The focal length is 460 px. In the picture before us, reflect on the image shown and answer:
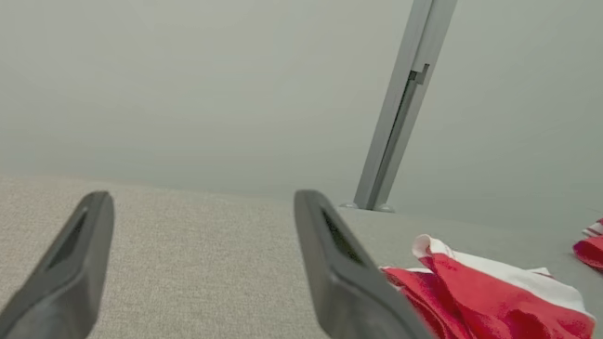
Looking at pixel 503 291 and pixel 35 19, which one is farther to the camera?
pixel 35 19

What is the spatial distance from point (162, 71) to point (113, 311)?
0.457 metres

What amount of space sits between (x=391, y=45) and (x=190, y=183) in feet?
1.281

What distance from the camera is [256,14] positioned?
667mm

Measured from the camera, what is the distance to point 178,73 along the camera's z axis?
2.218ft

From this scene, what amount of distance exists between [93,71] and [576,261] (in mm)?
643

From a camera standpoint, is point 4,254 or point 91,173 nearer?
point 4,254

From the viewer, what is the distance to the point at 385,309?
7.7 cm

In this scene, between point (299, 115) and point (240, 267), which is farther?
point (299, 115)

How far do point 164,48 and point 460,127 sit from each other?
510 millimetres

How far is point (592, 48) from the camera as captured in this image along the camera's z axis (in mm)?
813

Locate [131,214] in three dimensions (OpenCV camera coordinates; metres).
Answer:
(-0.159, 0.043, 0.414)

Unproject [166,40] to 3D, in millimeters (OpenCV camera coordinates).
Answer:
(-198, -191, 650)

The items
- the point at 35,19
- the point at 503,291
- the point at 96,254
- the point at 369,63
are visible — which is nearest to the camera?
the point at 96,254

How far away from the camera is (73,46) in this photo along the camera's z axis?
0.617 metres

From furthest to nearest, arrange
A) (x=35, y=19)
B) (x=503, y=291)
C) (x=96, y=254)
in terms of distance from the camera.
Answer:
(x=35, y=19)
(x=503, y=291)
(x=96, y=254)

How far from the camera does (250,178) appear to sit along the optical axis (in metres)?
0.784

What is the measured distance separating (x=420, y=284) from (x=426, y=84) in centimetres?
53.4

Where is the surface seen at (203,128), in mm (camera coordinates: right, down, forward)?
(-158, -64, 724)

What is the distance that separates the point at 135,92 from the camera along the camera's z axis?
670 mm

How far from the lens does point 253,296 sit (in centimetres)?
33.8

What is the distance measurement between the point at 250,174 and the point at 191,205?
12.67 inches

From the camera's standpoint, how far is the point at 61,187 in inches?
17.48
